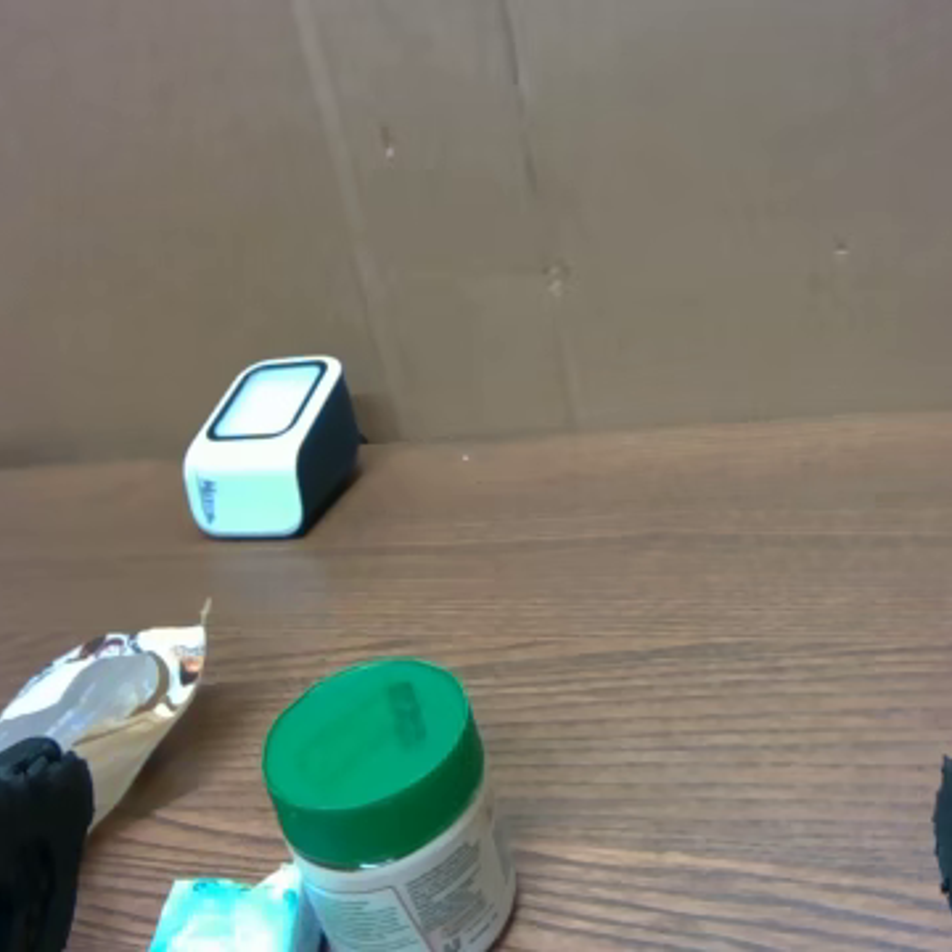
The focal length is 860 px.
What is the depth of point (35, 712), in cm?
37.9
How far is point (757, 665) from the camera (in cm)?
38.4
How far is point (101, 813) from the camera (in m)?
0.36
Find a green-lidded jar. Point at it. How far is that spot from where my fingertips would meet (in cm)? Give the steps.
Where the fingertips would meet: at (527, 787), depth ≈ 9.5 cm
Green-lidded jar: at (374, 749), depth ≈ 25.5 cm
Ahead = object depth − fingertip depth = 25.5 − 9.5 = 16.0 cm
Right of the fingertips ≈ -4.6 cm
Down from the fingertips ≈ 4.8 cm
Distance = √(ahead² + right² + down²) = √(16.0² + (-4.6)² + 4.8²) = 17.3 cm
